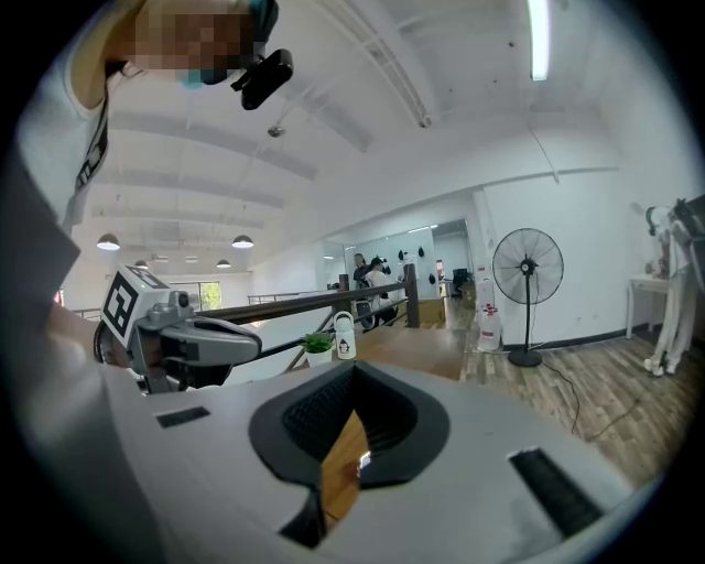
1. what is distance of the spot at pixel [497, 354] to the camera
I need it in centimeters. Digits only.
159
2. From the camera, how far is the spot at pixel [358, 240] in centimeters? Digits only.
512
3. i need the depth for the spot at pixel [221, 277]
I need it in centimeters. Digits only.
529
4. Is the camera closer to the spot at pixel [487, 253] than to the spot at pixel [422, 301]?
yes
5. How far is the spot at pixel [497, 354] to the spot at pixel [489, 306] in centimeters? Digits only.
79
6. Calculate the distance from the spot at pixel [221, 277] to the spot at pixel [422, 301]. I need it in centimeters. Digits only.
679
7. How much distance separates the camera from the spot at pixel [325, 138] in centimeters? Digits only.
242
